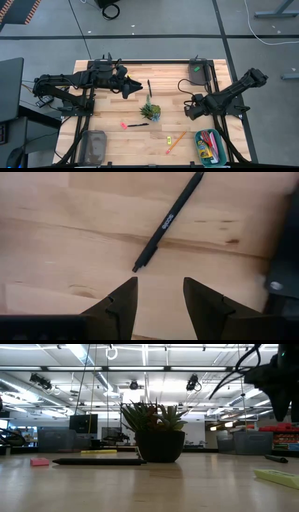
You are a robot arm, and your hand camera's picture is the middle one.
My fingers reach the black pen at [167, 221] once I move 11 mm right, 32 mm up and 86 mm forward.
